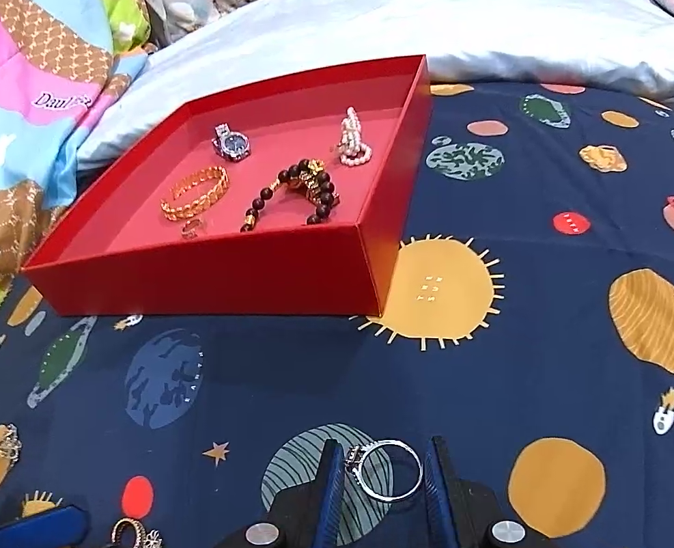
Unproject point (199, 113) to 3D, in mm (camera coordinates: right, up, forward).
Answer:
(-140, 166, 392)

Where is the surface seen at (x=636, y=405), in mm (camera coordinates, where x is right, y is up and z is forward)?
(110, -44, 122)

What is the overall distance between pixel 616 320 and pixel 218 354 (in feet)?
0.588

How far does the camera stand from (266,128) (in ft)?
1.251

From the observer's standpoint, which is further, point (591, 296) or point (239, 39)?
point (239, 39)

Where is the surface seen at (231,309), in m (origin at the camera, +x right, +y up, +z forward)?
(-0.052, -0.016, 0.203)

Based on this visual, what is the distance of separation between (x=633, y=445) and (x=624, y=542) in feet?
0.119

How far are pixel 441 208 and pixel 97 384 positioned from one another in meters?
0.214

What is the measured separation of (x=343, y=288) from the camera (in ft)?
0.568

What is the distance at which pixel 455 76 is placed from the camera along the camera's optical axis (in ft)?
1.195

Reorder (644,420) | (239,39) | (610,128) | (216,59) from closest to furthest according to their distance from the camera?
(644,420), (610,128), (216,59), (239,39)

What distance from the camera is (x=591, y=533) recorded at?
9.6 centimetres

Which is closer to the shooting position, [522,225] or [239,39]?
[522,225]

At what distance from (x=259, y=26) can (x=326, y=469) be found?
0.880 m

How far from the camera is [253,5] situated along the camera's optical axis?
0.951 metres

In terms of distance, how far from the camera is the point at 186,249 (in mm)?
177

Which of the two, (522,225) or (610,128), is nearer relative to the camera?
(522,225)

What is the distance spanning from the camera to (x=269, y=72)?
42.3cm

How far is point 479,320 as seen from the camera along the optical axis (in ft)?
0.552

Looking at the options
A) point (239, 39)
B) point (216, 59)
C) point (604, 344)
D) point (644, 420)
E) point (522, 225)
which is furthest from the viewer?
point (239, 39)

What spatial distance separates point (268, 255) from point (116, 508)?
129 mm

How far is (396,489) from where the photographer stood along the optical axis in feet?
0.416

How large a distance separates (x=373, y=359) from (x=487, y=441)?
0.057 meters
